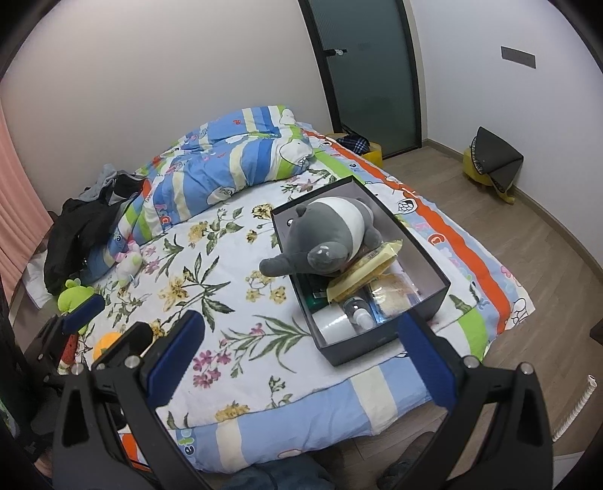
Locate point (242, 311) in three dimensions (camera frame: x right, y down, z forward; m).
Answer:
(-0.130, 0.138, 0.464)

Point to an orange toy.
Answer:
(105, 343)

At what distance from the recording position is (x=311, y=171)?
77.9 centimetres

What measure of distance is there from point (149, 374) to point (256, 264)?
49.1 centimetres

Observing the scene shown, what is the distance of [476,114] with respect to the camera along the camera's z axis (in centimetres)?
108.8

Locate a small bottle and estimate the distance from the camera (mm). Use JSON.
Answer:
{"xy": [360, 312], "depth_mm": 308}

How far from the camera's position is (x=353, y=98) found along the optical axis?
52.13 inches

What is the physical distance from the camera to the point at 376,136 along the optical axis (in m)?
1.57

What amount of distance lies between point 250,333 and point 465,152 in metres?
1.64

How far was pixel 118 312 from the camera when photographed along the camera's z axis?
0.56m

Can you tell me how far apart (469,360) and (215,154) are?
94.5 cm

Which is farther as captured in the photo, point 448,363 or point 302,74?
point 302,74

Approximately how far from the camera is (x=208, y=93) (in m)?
1.02

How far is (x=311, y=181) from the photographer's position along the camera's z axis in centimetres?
73.5

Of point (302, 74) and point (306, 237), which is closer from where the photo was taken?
point (306, 237)

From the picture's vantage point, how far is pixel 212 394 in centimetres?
34.4

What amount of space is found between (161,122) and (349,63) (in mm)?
1234

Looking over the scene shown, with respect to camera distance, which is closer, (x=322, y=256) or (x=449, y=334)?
(x=322, y=256)

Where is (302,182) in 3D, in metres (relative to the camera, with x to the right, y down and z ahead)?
(-0.003, -0.207, 0.744)

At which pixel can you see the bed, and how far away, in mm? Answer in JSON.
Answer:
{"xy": [233, 271], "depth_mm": 553}
